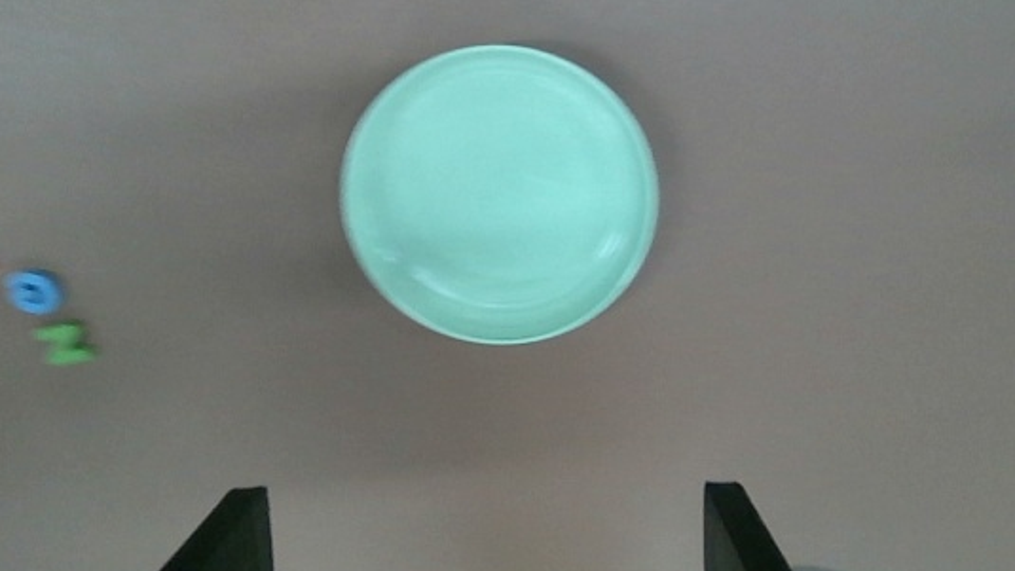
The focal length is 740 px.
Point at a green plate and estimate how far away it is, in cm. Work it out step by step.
Pixel: (499, 181)
Opposite edges: (342, 194), (657, 194)
Apparent span = 657 - 342 = 315 px
Real span ~ 20.0 cm
Distance = focal length * real span / apparent span = 740 * 20.0 / 315 = 47.0 cm
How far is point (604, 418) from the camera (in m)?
0.544
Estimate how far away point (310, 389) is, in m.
0.543
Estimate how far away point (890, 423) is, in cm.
53.8
